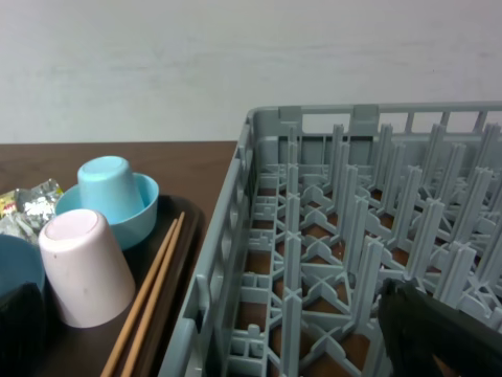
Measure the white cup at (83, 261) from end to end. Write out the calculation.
Physical span ≈ 9.9 cm
Endpoints: (67, 211), (104, 322)
Apparent span = sqrt((104 - 67)^2 + (322 - 211)^2) = 117 px
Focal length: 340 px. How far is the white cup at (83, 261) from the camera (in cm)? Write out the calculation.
Distance from the camera = focal length * physical span / apparent span = 340 * 9.9 / 117 = 28.8 cm
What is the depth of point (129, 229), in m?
0.356
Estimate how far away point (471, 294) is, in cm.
27.1
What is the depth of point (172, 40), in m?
0.553
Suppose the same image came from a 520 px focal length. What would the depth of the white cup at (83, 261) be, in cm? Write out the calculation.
Distance from the camera = focal length * physical span / apparent span = 520 * 9.9 / 117 = 44.0 cm
